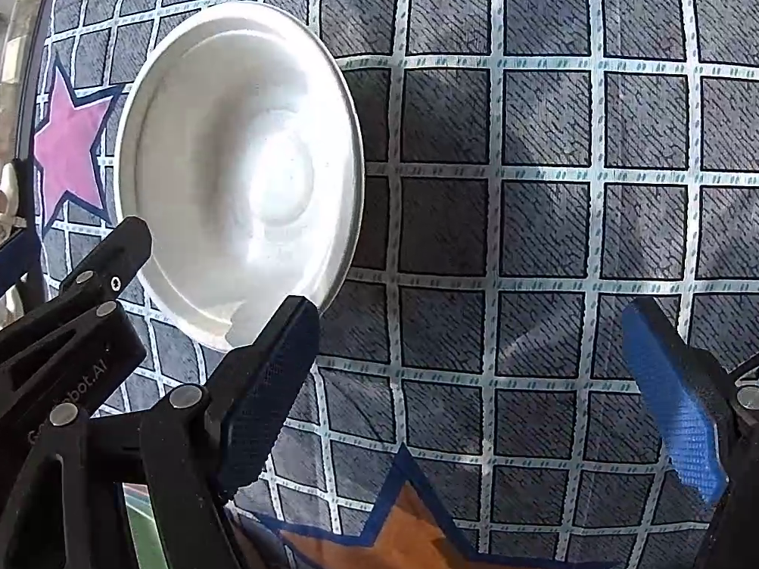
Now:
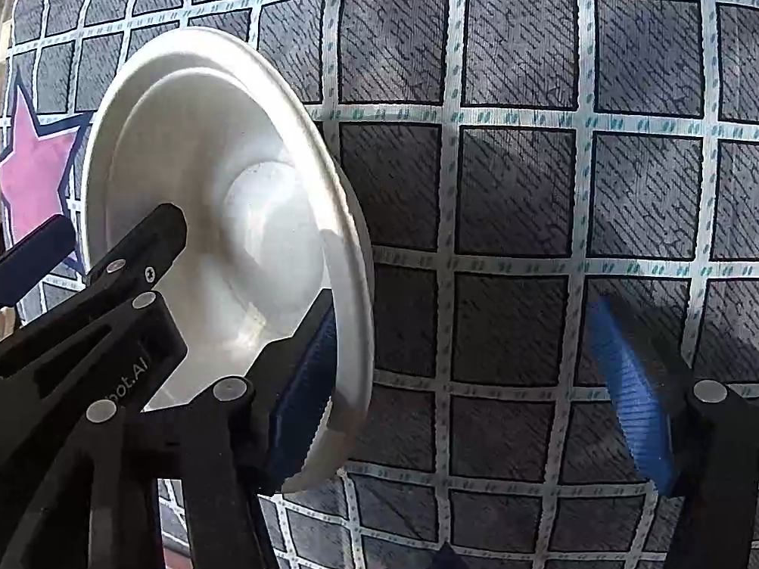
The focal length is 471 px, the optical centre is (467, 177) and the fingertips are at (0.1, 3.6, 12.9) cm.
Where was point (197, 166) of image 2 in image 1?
[215, 121]
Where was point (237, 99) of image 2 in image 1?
[249, 66]
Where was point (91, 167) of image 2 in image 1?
[125, 129]
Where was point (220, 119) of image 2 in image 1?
[235, 83]
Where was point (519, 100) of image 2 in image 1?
[447, 49]
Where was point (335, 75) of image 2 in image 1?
[318, 39]
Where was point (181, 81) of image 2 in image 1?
[203, 54]
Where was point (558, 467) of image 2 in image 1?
[493, 358]
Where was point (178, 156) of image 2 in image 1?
[199, 115]
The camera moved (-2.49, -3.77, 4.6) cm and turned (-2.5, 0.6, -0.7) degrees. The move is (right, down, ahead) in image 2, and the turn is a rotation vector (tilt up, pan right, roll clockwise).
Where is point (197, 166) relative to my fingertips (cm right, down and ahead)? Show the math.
Match in image 1: (215, 121)
Lens distortion: too large to triangulate
Depth ≈ 14.8 cm
Right of the camera ≈ -9.7 cm
Down from the camera ≈ -0.4 cm
Offset = (right, down, depth) - fingertips = (-9.7, -0.4, 14.8) - (0.1, 3.6, 12.9) = (-9.8, -4.0, 1.9) cm
Between the fingers? no
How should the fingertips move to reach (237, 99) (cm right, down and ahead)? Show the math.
Match in image 1: (249, 66)
Lens distortion: too large to triangulate
Depth ≈ 13.1 cm
Right of the camera ≈ -7.1 cm
Down from the camera ≈ -2.4 cm
Offset = (right, down, depth) - fingertips = (-7.1, -2.4, 13.1) - (0.1, 3.6, 12.9) = (-7.2, -6.0, 0.2) cm
Between the fingers? no
